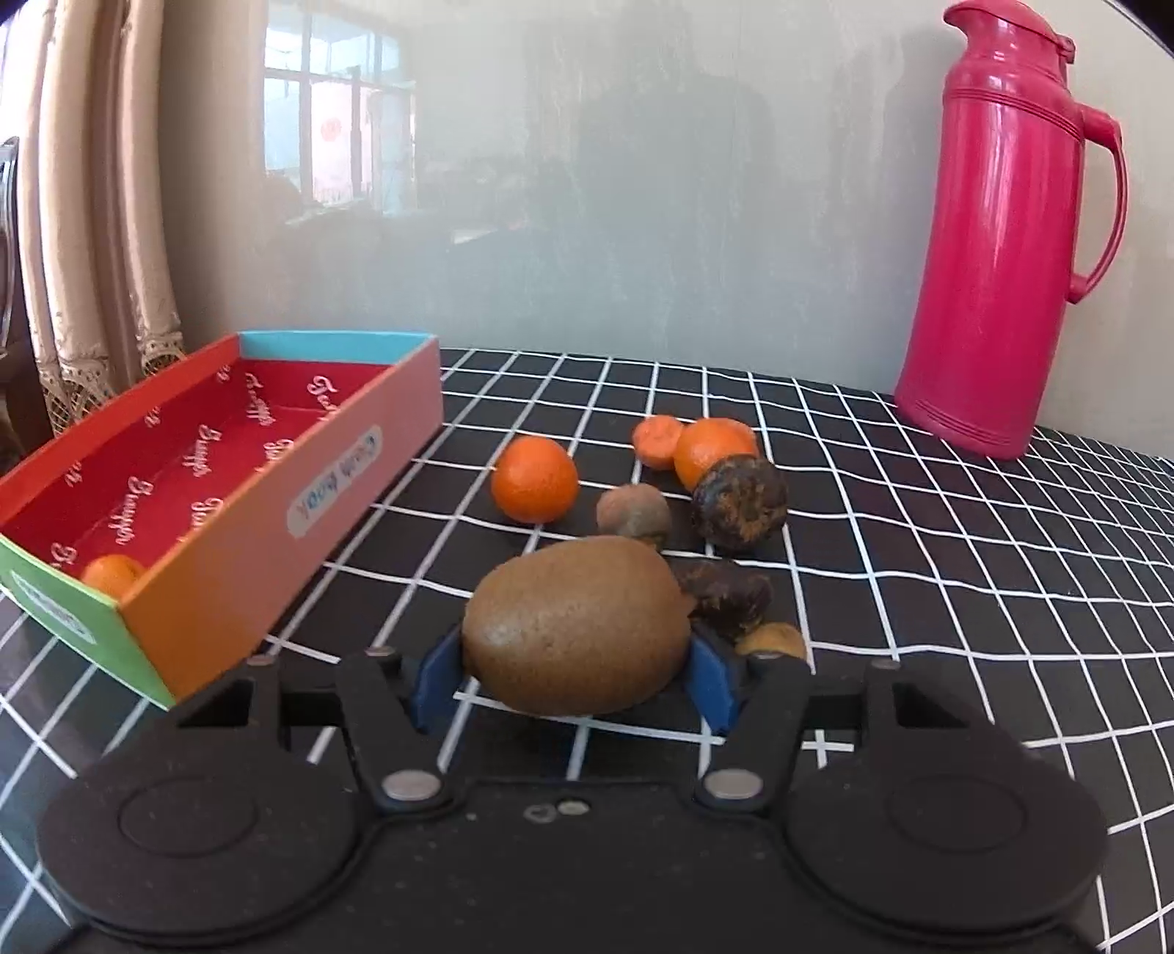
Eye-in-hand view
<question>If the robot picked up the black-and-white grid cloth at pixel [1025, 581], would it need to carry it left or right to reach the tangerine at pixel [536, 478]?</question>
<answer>left</answer>
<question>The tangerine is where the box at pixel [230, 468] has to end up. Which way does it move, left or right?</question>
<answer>right</answer>
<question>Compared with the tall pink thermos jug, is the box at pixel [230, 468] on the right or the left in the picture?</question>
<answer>left</answer>
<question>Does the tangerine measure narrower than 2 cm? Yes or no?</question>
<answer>No.</answer>
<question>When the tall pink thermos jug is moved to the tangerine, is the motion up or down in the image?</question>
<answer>down</answer>
